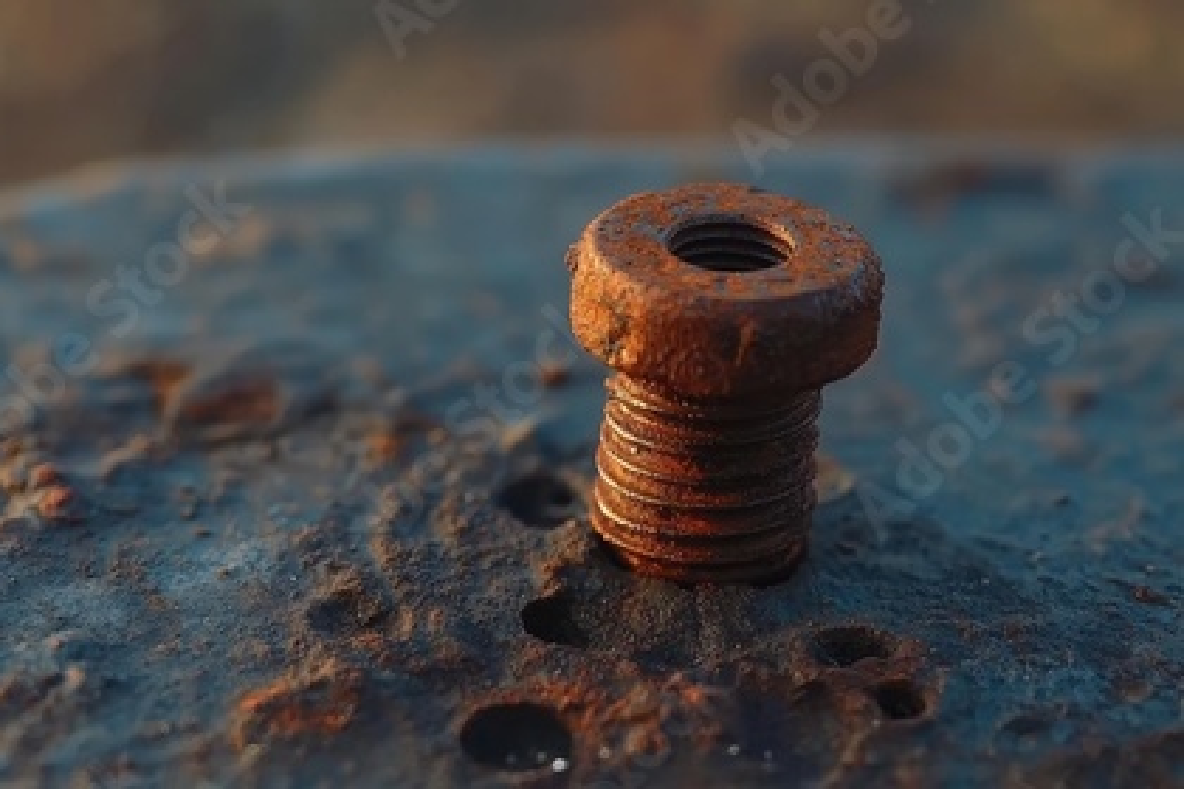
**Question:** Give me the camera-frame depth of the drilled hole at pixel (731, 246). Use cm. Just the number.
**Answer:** 18.9

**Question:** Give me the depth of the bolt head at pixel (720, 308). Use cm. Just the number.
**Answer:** 17.7

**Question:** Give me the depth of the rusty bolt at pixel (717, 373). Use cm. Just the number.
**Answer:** 17.8

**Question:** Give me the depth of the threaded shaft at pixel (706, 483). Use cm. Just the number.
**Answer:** 19.0

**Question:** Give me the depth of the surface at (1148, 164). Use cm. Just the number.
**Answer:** 27.4

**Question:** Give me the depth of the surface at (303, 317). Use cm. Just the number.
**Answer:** 24.3

